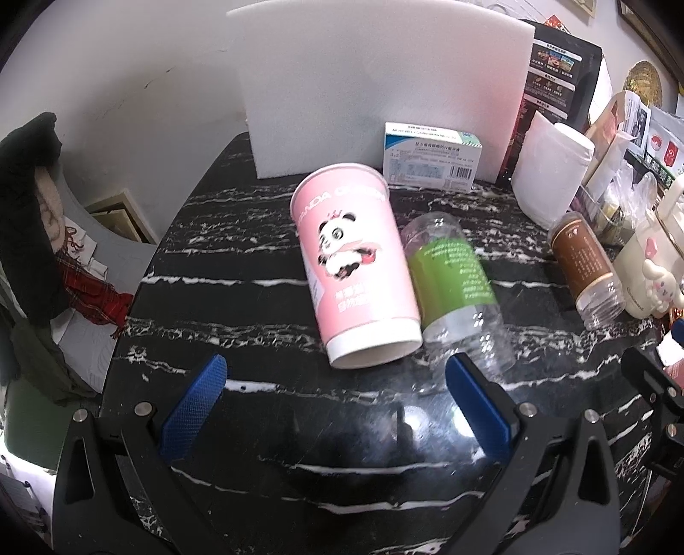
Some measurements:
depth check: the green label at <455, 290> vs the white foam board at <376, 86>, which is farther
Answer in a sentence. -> Seen from the camera, of the green label at <455, 290> and the white foam board at <376, 86> the further one is the white foam board.
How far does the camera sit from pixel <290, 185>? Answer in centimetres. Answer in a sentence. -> From where the picture was taken, pixel <290, 185> is about 33.7 cm away.
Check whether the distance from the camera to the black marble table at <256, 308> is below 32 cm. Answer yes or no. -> yes
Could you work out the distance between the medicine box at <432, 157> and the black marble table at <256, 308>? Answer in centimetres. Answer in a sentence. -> The straight-line distance between the medicine box at <432, 157> and the black marble table at <256, 308> is 25.9 cm.
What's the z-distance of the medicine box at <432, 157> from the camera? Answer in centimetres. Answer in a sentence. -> The medicine box at <432, 157> is at a depth of 28.0 cm.
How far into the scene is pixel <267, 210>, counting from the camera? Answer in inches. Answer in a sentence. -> Along the camera's viewing axis, pixel <267, 210> is 12.0 in out.
